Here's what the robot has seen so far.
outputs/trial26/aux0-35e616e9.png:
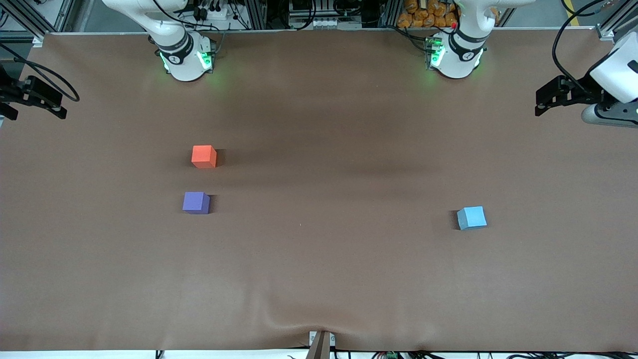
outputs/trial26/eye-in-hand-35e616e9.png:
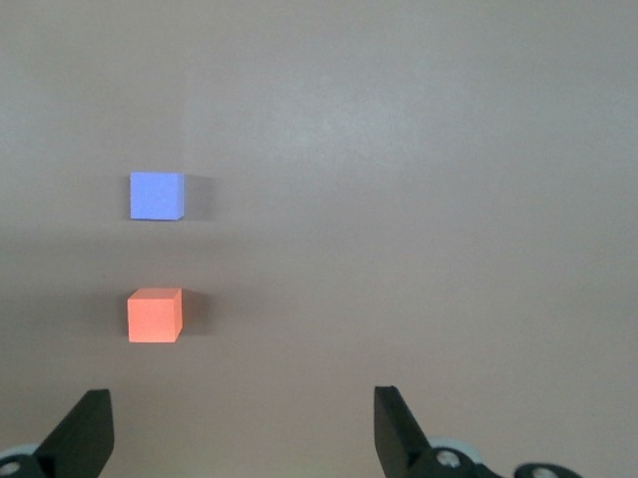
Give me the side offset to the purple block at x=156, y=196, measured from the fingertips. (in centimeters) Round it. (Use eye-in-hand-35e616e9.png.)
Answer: Probably 14 cm to the left.
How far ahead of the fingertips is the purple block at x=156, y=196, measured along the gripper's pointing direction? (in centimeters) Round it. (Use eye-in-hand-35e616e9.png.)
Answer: Roughly 42 cm ahead of the tips.
